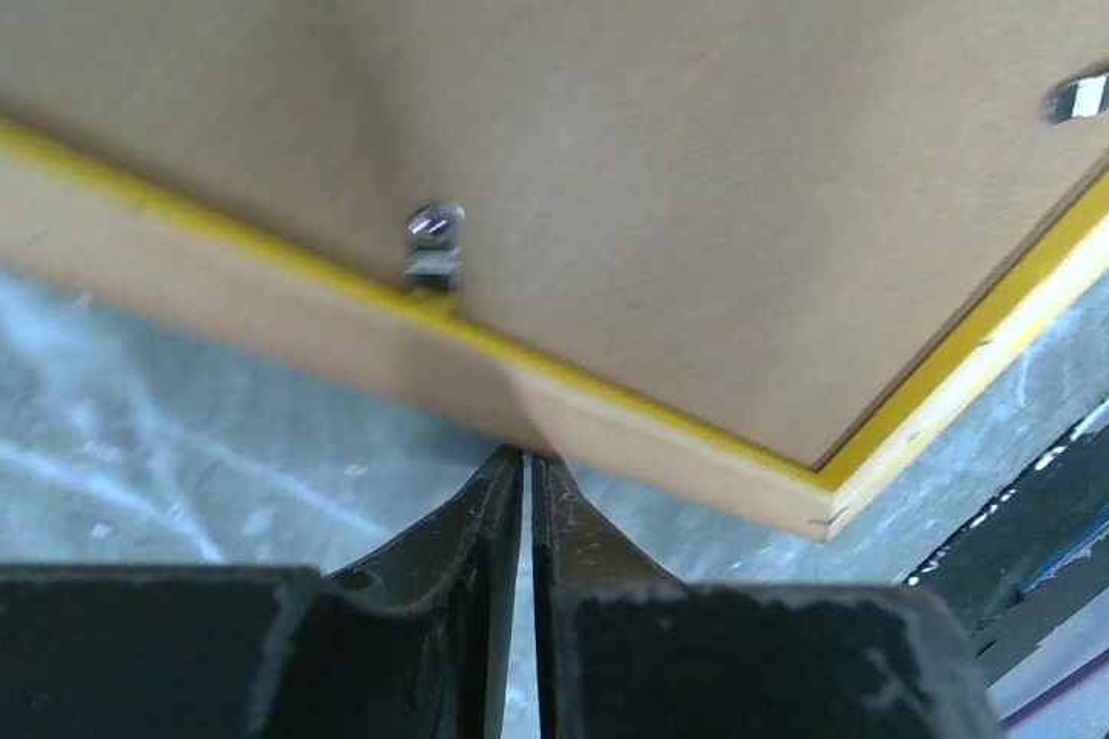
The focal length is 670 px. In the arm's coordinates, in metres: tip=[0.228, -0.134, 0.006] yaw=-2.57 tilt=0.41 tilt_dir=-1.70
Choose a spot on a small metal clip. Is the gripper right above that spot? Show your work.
Small metal clip: at (1085, 96)
Going straight down, the gripper lands at: (524, 451)
Error right in the image: about 0.109 m
Error up in the image: about 0.073 m
Image right, in the arm's axes = (cos(yaw), sin(yaw)) = (cos(-2.57), sin(-2.57)) = (-0.841, -0.541)
Image up, in the arm's axes = (-sin(yaw), cos(yaw)) = (0.541, -0.841)
Move = error right * image right + error up * image up = 0.109 * (-0.841, -0.541) + 0.073 * (0.541, -0.841) = (-0.052, -0.120) m
Target = tip + move = (0.228, -0.134) + (-0.052, -0.120) = (0.176, -0.254) m
Distance to move = sqrt((-0.052)^2 + (-0.120)^2) = 0.131 m
Lined up (within 0.02 m)? 0.131 >= 0.02, so no
